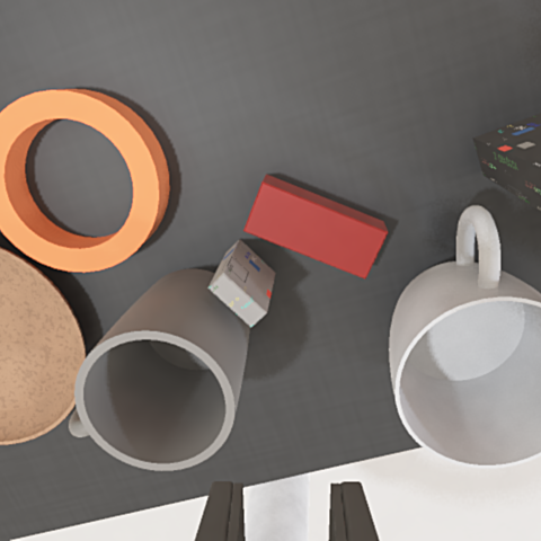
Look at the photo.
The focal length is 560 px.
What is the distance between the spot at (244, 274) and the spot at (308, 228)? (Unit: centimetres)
5 cm
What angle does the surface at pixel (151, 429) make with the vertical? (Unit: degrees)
1°
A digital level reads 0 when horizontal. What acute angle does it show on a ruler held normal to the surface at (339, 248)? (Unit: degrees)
90°
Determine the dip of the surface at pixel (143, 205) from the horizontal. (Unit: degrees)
0°
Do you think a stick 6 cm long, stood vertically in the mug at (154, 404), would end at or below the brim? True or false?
True
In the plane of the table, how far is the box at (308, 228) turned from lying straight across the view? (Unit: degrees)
21°
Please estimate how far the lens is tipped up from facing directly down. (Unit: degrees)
20°
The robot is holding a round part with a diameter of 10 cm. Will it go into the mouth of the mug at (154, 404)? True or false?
False
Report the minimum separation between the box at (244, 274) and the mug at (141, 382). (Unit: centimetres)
1 cm
